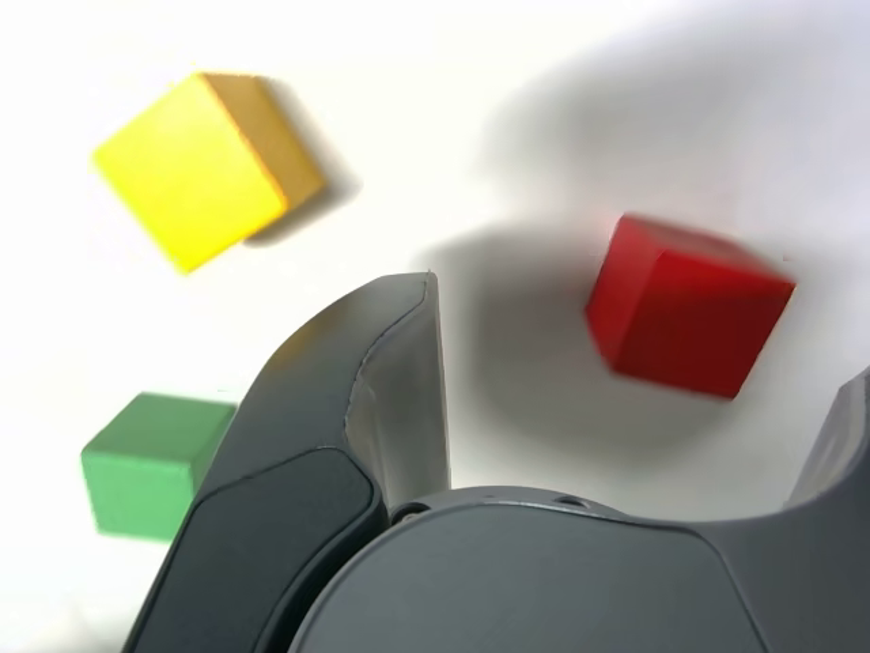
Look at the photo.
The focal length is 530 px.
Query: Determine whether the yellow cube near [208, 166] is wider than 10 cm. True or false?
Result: False.
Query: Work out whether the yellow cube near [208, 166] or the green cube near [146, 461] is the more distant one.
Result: The green cube.
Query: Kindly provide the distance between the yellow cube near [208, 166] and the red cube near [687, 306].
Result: 13.4 cm.
